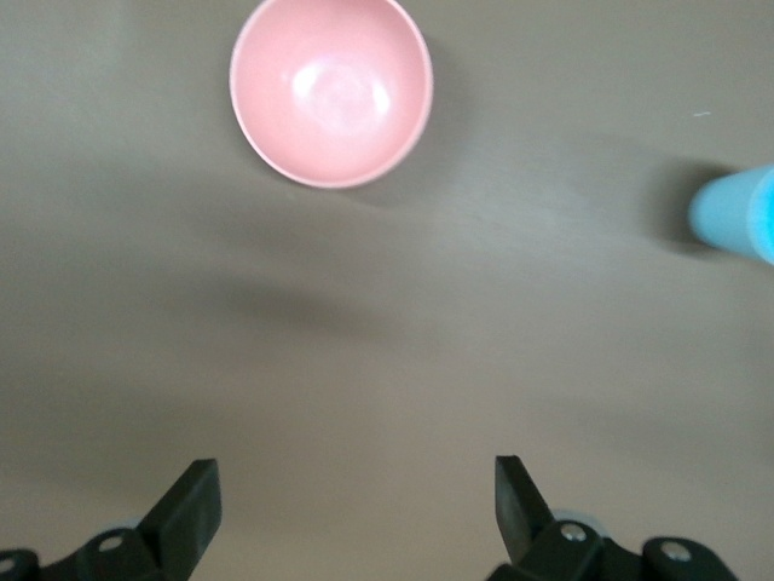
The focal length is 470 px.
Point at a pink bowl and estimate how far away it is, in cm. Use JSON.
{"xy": [333, 88], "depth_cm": 35.5}
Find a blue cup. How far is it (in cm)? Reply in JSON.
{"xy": [741, 213], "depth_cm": 31.1}
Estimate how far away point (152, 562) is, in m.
0.10
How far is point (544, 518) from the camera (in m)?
0.11
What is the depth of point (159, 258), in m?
0.39
